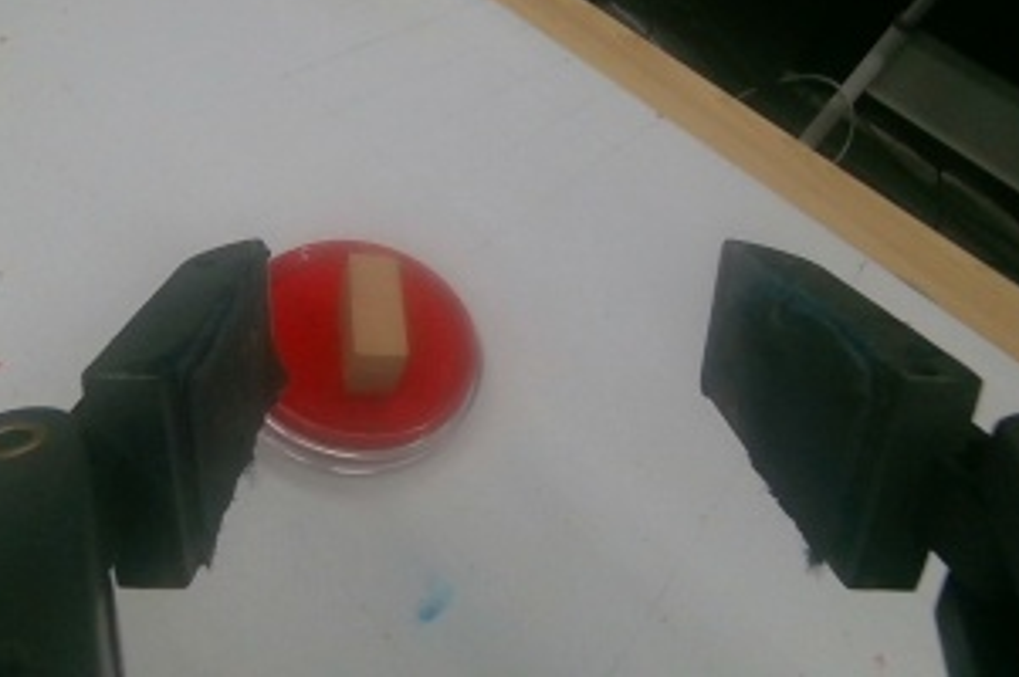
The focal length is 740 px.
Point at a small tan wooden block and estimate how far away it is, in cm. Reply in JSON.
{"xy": [370, 319], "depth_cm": 20.5}
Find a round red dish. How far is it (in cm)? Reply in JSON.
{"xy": [431, 309], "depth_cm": 24.0}
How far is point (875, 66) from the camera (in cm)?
141.2
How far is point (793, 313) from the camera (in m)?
0.087
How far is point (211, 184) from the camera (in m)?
0.271
